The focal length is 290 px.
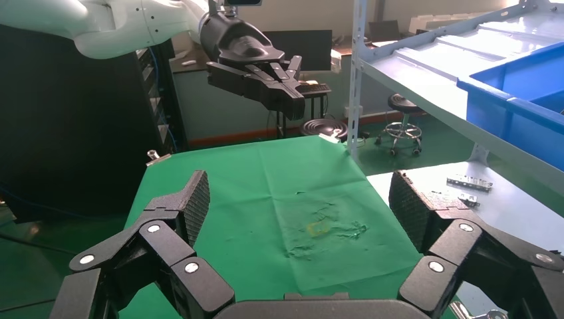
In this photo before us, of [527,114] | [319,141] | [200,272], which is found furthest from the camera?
[319,141]

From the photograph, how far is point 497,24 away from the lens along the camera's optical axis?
680 mm

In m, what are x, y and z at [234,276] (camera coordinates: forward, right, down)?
(0.545, -0.093, 0.214)

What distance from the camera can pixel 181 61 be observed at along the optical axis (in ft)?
8.686

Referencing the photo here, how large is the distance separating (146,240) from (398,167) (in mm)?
2617

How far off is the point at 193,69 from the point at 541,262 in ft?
8.829

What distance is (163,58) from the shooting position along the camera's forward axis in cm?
214.5

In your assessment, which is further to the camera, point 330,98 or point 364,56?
point 330,98

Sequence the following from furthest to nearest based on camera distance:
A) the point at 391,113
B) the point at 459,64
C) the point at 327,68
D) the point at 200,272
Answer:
the point at 391,113 > the point at 327,68 > the point at 459,64 > the point at 200,272

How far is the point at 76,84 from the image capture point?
165.8 cm

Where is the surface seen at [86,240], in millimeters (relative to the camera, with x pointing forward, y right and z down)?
(1950, -1342, 527)

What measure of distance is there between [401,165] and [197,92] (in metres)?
1.910

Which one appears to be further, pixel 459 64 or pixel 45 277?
pixel 45 277

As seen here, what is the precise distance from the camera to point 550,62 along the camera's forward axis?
39.4cm

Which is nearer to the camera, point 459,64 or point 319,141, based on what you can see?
point 459,64

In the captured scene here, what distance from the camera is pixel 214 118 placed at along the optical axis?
2754 millimetres

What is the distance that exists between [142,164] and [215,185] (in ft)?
4.769

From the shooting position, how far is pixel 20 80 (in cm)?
158.3

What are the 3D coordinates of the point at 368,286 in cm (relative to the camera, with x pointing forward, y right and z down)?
(51.1, 14.9, 21.9)

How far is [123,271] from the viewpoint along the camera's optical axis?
0.303 feet

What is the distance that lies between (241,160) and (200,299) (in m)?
0.827

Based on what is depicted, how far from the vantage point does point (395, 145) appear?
8.723ft

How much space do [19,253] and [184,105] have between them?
1578 mm
